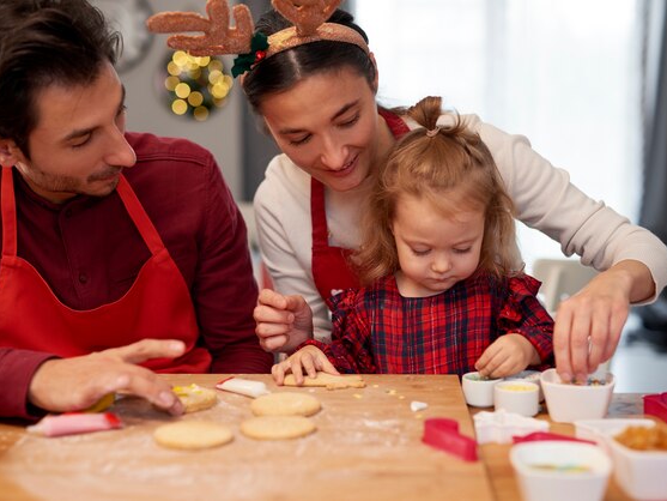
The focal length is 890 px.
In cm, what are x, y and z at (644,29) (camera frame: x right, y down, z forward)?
(179, -127, 509)

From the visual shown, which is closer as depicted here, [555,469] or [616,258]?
[555,469]

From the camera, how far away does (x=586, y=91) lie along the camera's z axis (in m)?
5.15

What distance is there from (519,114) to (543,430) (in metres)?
4.21

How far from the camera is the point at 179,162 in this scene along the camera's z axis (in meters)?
1.82

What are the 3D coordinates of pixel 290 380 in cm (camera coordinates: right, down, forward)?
(-7, 21, 143)

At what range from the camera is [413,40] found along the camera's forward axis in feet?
16.9

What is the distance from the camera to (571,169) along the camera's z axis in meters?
5.21

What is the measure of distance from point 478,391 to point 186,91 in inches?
161

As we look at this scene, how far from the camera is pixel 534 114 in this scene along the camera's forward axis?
17.0ft

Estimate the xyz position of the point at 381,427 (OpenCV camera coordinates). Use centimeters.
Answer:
(6, 24, 119)

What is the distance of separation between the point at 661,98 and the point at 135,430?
463 cm

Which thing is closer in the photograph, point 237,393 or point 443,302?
point 237,393

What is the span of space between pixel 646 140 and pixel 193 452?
4616 millimetres

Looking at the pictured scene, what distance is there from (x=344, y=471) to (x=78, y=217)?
2.93 ft

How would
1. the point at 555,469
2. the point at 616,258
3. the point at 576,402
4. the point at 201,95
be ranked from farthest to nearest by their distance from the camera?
the point at 201,95, the point at 616,258, the point at 576,402, the point at 555,469

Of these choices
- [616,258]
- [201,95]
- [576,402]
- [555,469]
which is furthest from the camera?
[201,95]

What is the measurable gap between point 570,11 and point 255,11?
5.90 feet

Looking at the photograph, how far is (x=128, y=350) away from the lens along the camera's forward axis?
132cm

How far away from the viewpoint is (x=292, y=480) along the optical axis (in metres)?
1.01

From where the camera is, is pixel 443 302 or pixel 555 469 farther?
pixel 443 302

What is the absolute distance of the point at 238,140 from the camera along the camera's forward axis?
517 centimetres

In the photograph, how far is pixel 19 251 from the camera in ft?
5.48
